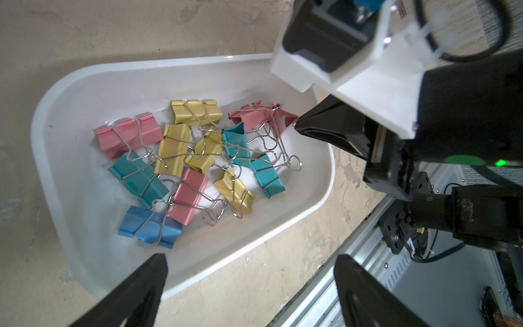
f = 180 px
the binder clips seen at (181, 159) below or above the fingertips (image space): above
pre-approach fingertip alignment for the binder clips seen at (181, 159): 0.074 metres to the left; 0.004 metres up
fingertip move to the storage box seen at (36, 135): 0.128 metres to the left; 0.051 metres up; 0.039 metres forward
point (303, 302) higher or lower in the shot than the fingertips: lower
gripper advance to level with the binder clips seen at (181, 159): 0.103 metres
